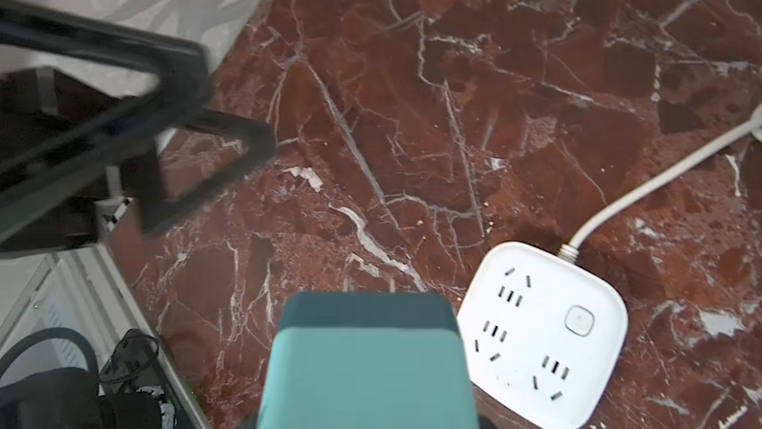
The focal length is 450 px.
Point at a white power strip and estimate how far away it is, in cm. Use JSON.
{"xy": [539, 317], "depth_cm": 30.1}
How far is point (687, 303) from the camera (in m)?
0.29
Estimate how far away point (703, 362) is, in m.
0.28
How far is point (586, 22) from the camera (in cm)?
37.1
